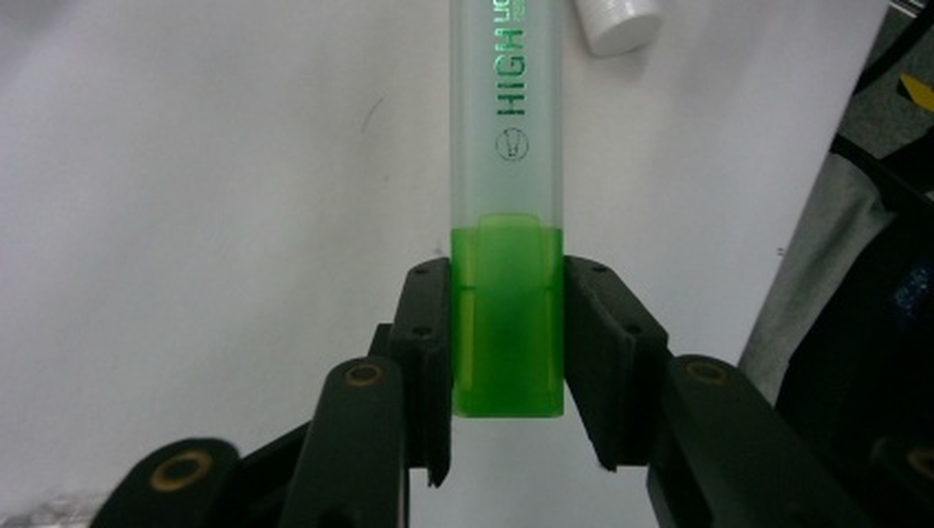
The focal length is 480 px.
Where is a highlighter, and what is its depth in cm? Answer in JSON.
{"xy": [507, 166], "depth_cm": 8.4}
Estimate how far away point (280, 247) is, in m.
0.160
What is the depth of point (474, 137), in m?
0.085
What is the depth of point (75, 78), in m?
0.159
